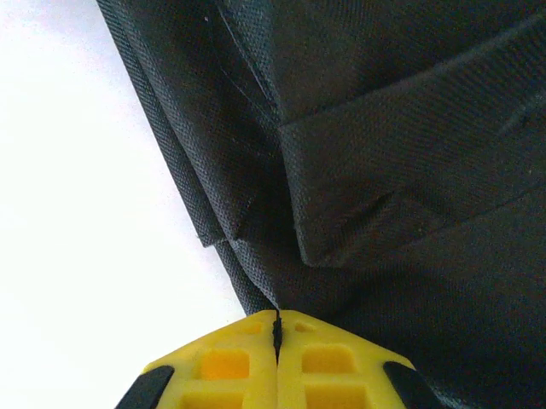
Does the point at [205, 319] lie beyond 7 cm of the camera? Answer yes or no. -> yes
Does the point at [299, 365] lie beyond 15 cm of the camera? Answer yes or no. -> no
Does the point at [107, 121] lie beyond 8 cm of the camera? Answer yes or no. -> yes
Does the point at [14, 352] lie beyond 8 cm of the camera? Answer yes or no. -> yes
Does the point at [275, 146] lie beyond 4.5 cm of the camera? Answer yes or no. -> yes
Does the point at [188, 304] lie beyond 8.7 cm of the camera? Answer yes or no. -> yes
